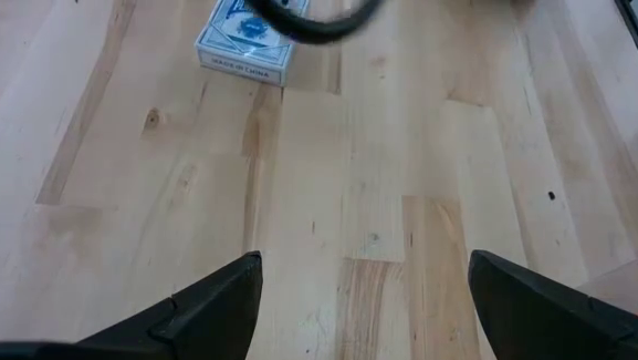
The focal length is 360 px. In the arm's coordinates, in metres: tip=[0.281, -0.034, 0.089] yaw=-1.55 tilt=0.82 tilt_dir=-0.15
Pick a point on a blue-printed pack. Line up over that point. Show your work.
Blue-printed pack: pixel (242, 49)
Spot straight below the gripper: (321, 317)
Gap right in the picture ≈ -0.062 m
Gap up in the picture ≈ 0.176 m
Picture right, in the arm's axes = (cos(yaw), sin(yaw)) = (cos(-1.55), sin(-1.55)) = (0.021, -1.000)
Picture up, in the arm's axes = (-sin(yaw), cos(yaw)) = (1.000, 0.021)
Move = gap right × picture right + gap up × picture up = -0.062 × (0.021, -1.000) + 0.176 × (1.000, 0.021) = (0.175, 0.066) m
Goal = tip + move = (0.281, -0.034) + (0.175, 0.066) = (0.456, 0.032) m
Distance to move = √(0.175² + 0.066²) = 0.187 m
Lined up before the move (within 0.02 m)? 0.187 ≥ 0.02, so no
